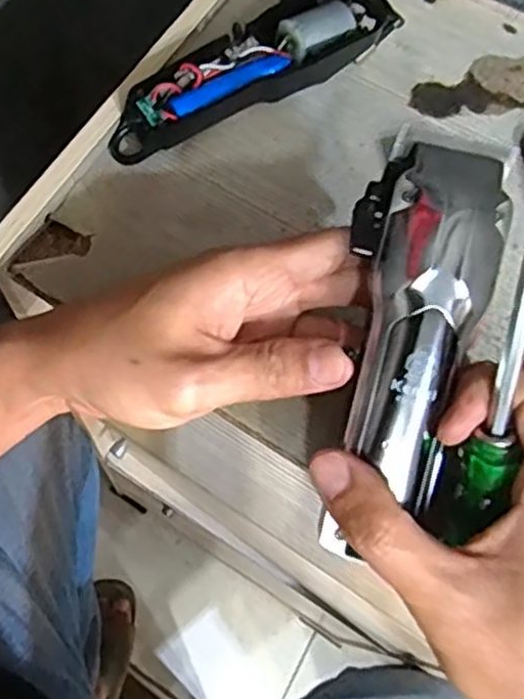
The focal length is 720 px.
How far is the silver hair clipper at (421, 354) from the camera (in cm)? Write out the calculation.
Edge pixels: (487, 155), (407, 511)
Physical span ~ 13.9 cm
Span in the image = sqrt((487 - 407)**2 + (511 - 155)**2) = 365 px
Depth = focal length * physical span / span in the image = 720 * 13.9 / 365 = 27.4 cm
